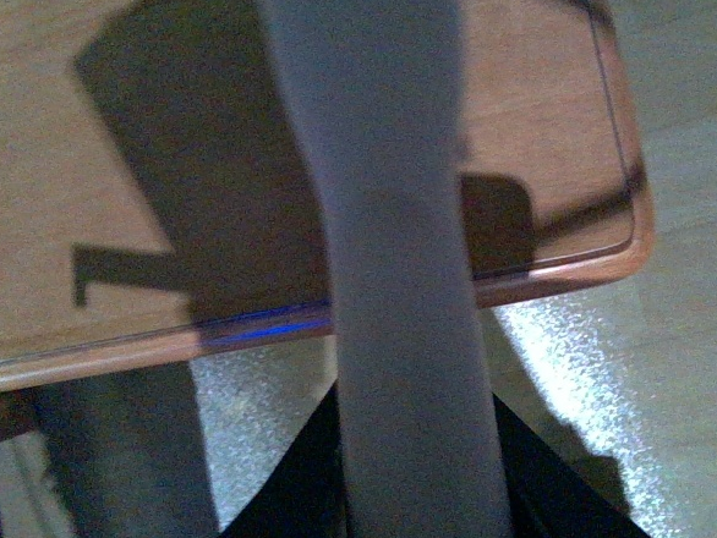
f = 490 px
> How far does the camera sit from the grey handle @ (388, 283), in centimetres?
About 7.3 cm
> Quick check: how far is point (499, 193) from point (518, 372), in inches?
About 20.9 in
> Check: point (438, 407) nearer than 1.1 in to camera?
Nope
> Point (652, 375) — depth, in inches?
About 22.9 in
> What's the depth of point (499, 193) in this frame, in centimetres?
About 13.6 cm
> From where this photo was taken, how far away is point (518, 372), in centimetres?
About 61.7 cm
